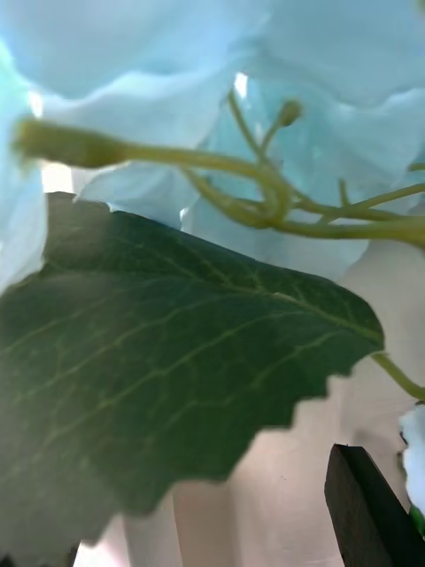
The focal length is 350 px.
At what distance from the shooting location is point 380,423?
0.366ft

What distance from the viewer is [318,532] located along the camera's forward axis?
12.0 cm

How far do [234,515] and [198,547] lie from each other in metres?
0.022

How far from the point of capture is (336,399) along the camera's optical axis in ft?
0.380

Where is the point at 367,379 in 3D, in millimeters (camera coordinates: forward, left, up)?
(112, -51, -31)

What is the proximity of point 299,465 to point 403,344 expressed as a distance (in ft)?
0.181

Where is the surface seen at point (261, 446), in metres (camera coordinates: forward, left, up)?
(0.125, -0.019, -0.059)

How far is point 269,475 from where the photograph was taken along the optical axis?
125 mm

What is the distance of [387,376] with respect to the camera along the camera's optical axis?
0.111 m

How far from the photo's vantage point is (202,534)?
135 mm

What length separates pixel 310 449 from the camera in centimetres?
11.9

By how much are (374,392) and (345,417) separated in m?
0.013

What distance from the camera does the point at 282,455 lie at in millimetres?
123

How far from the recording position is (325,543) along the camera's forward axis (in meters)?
0.119

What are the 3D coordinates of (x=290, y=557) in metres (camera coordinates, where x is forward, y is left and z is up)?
(0.124, -0.029, -0.099)

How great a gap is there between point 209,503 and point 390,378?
0.274 ft

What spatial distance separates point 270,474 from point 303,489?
1.2 cm
